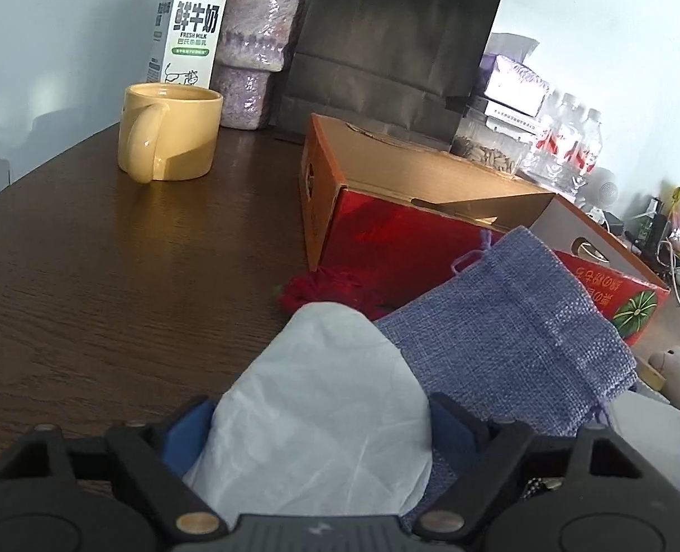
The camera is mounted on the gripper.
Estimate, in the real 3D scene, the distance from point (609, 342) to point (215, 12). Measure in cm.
54.1 cm
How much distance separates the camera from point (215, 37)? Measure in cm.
46.2 cm
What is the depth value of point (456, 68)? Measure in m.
0.528 m
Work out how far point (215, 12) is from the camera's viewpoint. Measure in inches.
17.3 in
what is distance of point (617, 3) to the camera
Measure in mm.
538 mm
